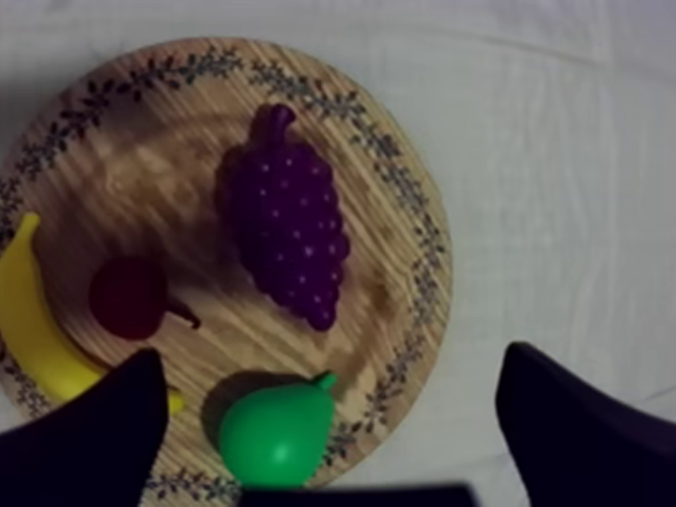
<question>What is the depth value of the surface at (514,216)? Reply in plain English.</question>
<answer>From where the picture was taken, the surface at (514,216) is about 0.402 m away.</answer>
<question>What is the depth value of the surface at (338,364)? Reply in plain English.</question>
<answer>From where the picture was taken, the surface at (338,364) is about 0.362 m away.</answer>
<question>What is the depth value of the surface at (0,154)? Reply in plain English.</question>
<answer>From where the picture was taken, the surface at (0,154) is about 0.280 m away.</answer>
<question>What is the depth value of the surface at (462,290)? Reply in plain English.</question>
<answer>From where the picture was taken, the surface at (462,290) is about 0.392 m away.</answer>
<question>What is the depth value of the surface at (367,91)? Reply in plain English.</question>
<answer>From where the picture was taken, the surface at (367,91) is about 0.354 m away.</answer>
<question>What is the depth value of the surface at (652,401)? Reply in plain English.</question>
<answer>From where the picture was taken, the surface at (652,401) is about 0.496 m away.</answer>
